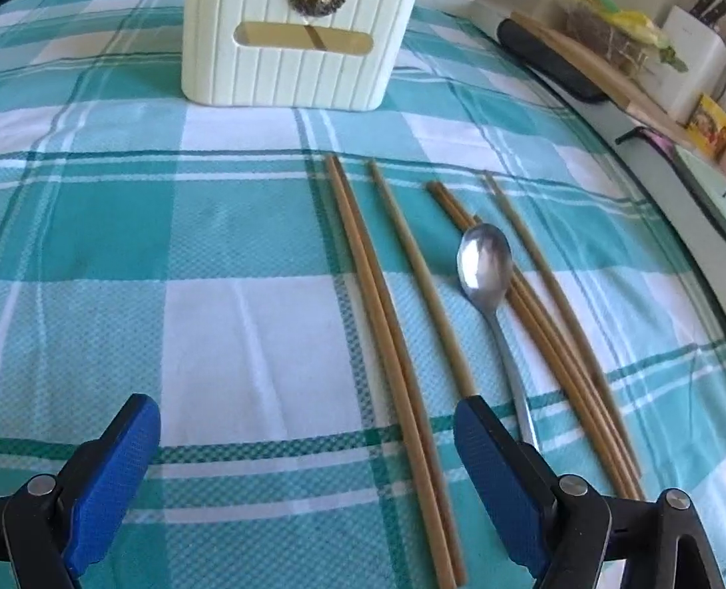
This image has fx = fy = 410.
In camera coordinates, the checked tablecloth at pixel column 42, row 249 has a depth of 15 cm.
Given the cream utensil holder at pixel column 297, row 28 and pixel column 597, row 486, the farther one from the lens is the cream utensil holder at pixel column 297, row 28.
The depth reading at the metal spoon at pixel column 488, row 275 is 21 cm.
